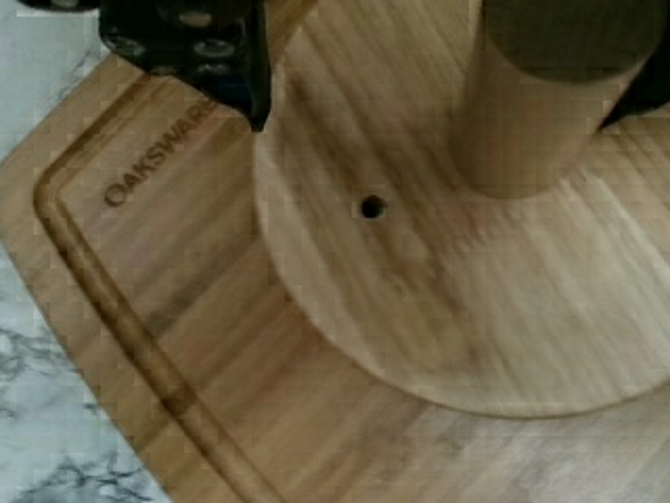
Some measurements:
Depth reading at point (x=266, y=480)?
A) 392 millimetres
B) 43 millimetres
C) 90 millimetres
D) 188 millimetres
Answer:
D
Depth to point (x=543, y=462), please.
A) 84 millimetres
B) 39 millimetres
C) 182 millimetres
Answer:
C
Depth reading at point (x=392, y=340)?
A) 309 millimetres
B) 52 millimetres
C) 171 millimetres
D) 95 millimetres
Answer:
C
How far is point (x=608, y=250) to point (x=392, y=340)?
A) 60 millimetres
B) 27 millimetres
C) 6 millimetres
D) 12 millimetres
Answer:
A
